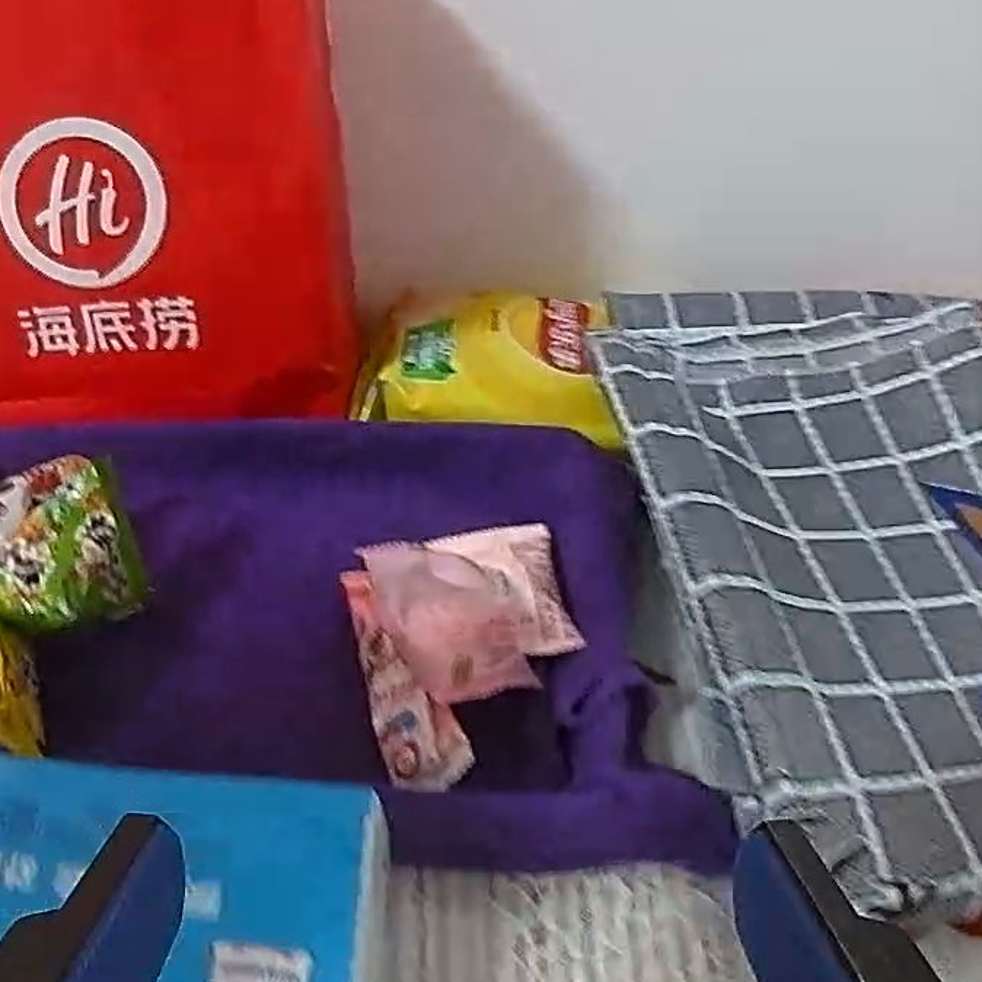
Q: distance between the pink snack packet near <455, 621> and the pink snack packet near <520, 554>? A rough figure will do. 7 cm
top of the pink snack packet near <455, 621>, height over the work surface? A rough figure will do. 5 cm
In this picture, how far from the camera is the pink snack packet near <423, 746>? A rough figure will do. 30 cm
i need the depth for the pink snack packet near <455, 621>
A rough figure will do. 32 cm
